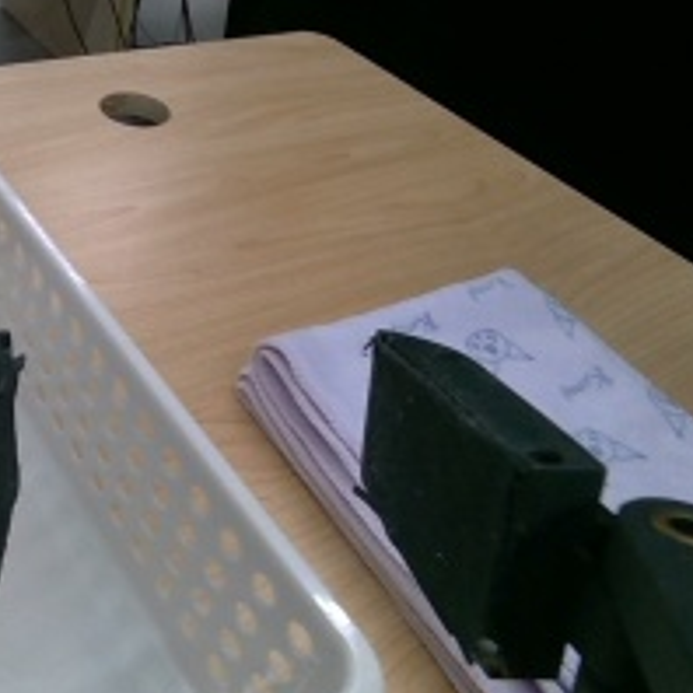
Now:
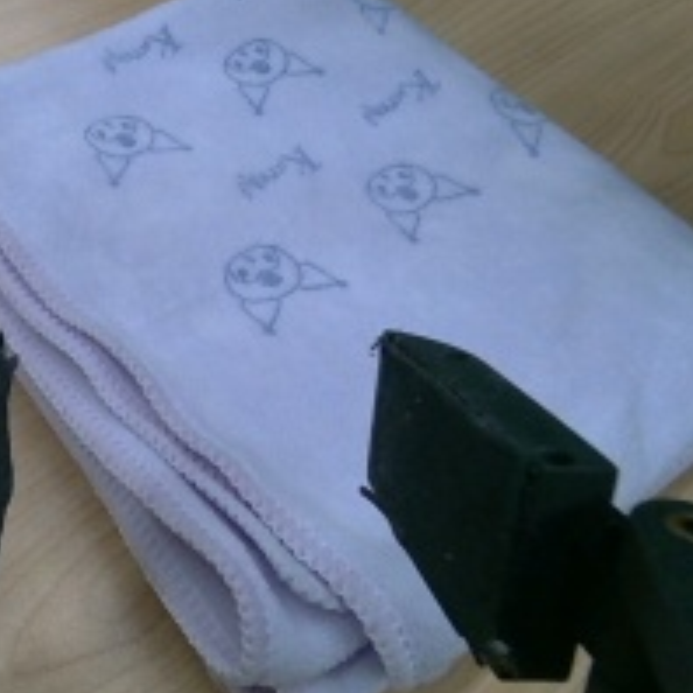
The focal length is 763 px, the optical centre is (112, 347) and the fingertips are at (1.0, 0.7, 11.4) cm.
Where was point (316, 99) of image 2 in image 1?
[529, 376]
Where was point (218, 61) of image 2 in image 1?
[462, 340]
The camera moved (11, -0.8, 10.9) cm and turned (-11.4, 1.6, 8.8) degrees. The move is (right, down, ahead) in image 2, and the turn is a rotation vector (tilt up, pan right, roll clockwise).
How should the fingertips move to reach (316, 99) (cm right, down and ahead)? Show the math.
Same point in image 1: (529, 376)
Lens distortion: small
Without the rotation = (529, 376) rotated by (11.4, -1.6, -8.8) degrees = (498, 161)
Disparity in x = 498 − 316 = 182 px
Pixels from centre = 498 − 112 = 386 px
Depth = (focal length × move right − pixels from centre × move ahead) ÷ disparity = (763 × 11 − 386 × 10.9) ÷ 182 = (8393 − 4207.4) ÷ 182 = 4185.6 ÷ 182 = 23.0 cm
Right of the camera = (x − centre x) × depth ÷ focal length = (316 − 112) × 23.0 ÷ 763 = 6.1 cm
Down from the camera = (y − centre y) × depth ÷ focal length = (99 − 347) × 23.0 ÷ 763 = -7.5 cm
Offset = (right, down, depth) − fingertips = (6.1, -7.5, 23.0) − (1.0, 0.7, 11.4) = (5.1, -8.2, 11.6) cm
Between the fingers? no
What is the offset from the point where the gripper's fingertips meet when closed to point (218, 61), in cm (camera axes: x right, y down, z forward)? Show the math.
Same point in image 1: (462, 340)
Lens distortion: small
Without the rotation = (462, 340) rotated by (11.4, -1.6, -8.8) degrees = (429, 134)
Disparity in x = 429 − 218 = 211 px
Pixels from centre = 429 − 112 = 317 px
Depth = (focal length × move right − pixels from centre × move ahead) ÷ disparity = (763 × 11 − 317 × 10.9) ÷ 211 = (8393 − 3455.3) ÷ 211 = 4937.7 ÷ 211 = 23.4 cm
Right of the camera = (x − centre x) × depth ÷ focal length = (218 − 112) × 23.4 ÷ 763 = 3.3 cm
Down from the camera = (y − centre y) × depth ÷ focal length = (61 − 347) × 23.4 ÷ 763 = -8.8 cm
Offset = (right, down, depth) − fingertips = (3.3, -8.8, 23.4) − (1.0, 0.7, 11.4) = (2.3, -9.5, 12.0) cm
Between the fingers? no
